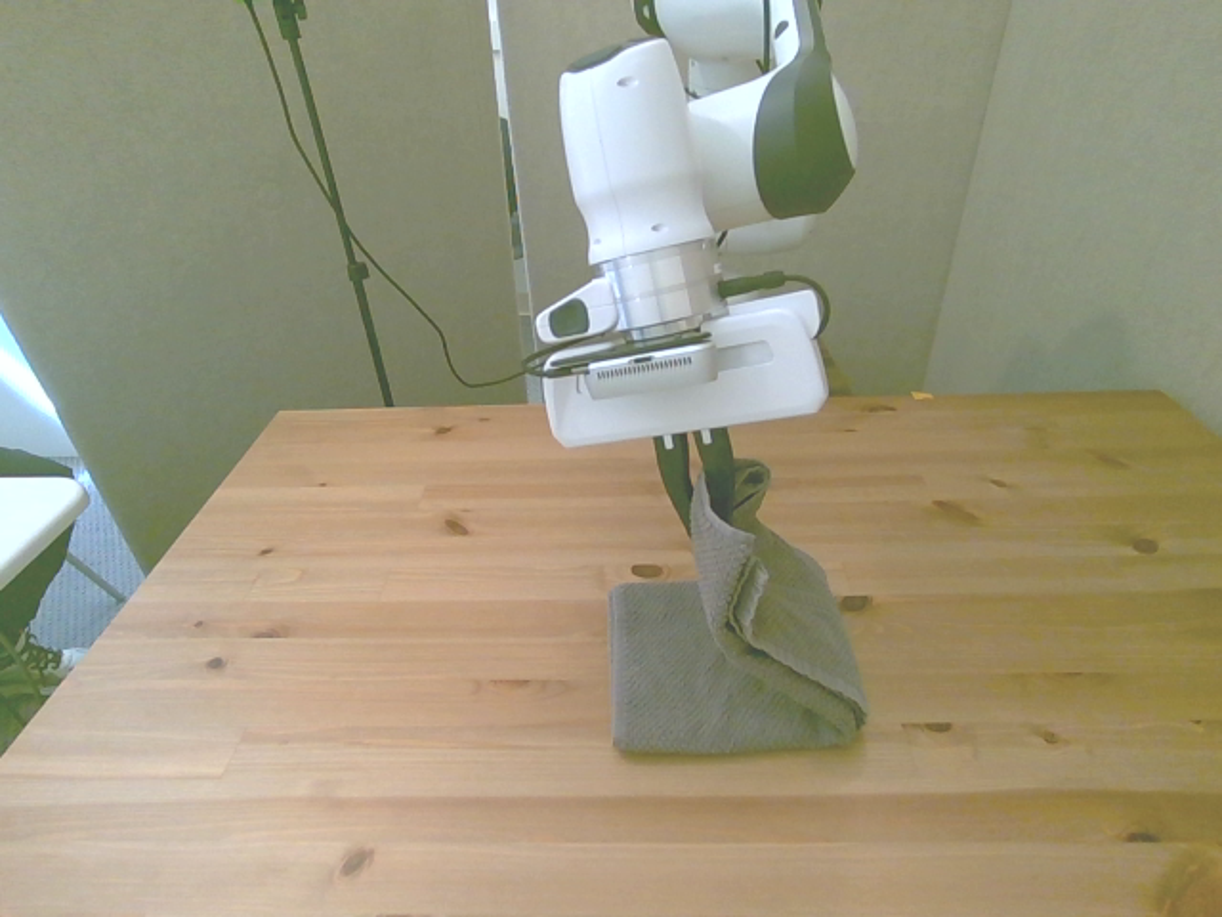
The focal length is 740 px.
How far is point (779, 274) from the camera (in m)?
0.484
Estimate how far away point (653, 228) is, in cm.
46.7
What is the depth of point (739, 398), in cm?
50.2
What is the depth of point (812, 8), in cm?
55.5
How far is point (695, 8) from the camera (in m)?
0.628
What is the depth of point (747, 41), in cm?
62.7
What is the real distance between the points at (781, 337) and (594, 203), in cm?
14.9
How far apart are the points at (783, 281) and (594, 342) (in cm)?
13.3
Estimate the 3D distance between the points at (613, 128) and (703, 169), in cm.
9.0
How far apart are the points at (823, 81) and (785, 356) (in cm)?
18.5
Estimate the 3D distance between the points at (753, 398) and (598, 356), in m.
0.112
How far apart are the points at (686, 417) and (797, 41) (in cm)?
28.6
